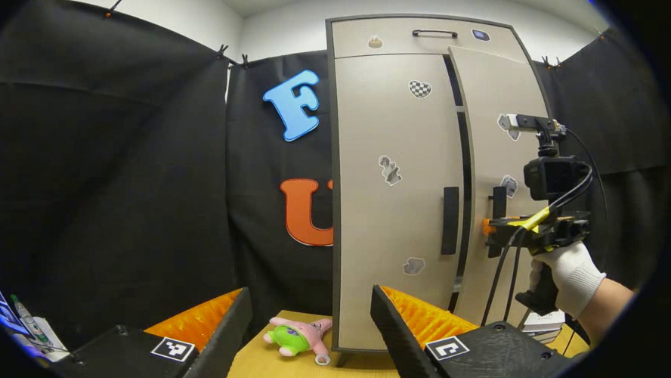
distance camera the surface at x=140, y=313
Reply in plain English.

The surface at x=140, y=313 appears at a camera distance of 0.536 m.

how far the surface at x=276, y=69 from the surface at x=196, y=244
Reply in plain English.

In the real scene, the surface at x=276, y=69 and the surface at x=196, y=244 are separated by 0.944 m, point to point.

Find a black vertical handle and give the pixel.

x=450, y=220

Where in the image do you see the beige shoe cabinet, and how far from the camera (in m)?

x=363, y=32, 0.458 m

